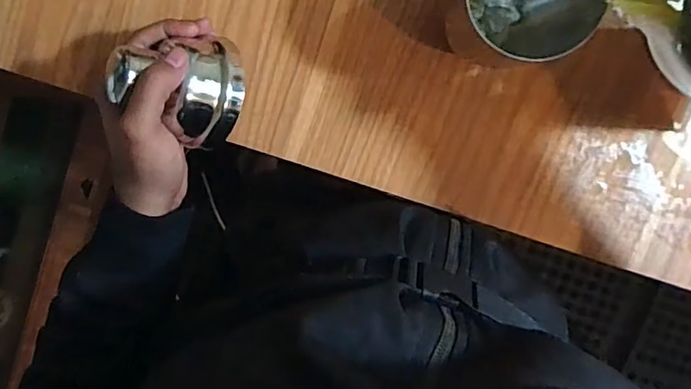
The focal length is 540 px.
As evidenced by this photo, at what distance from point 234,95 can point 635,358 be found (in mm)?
1576

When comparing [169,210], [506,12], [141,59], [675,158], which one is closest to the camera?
[141,59]

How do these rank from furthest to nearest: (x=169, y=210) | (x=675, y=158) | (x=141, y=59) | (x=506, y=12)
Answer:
(x=675, y=158) → (x=506, y=12) → (x=169, y=210) → (x=141, y=59)

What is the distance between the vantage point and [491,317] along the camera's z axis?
1.175ft

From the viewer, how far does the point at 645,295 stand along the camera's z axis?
5.235 feet

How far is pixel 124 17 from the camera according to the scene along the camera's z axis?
416 millimetres

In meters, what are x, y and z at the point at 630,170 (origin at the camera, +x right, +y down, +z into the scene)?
(0.218, -0.020, 0.474)

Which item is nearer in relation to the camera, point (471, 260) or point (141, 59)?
point (141, 59)

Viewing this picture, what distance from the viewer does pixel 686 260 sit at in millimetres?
489

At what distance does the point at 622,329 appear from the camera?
1.608 meters

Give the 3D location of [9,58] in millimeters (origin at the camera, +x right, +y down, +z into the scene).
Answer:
(-280, -115, 409)

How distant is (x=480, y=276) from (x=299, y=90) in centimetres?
19.4

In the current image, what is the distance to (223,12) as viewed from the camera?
42.4 centimetres

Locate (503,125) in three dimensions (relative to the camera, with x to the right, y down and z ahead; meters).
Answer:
(0.122, -0.056, 0.461)

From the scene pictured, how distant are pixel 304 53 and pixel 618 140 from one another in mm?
256

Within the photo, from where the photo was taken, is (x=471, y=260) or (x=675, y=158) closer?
(x=471, y=260)

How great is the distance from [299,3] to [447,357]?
0.284 metres

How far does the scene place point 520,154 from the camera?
0.465m

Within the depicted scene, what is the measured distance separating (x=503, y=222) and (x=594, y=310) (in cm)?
126.3

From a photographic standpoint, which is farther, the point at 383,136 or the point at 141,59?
the point at 383,136

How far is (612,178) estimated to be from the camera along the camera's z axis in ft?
1.557

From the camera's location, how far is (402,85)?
0.447m

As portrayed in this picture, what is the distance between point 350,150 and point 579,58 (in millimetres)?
189
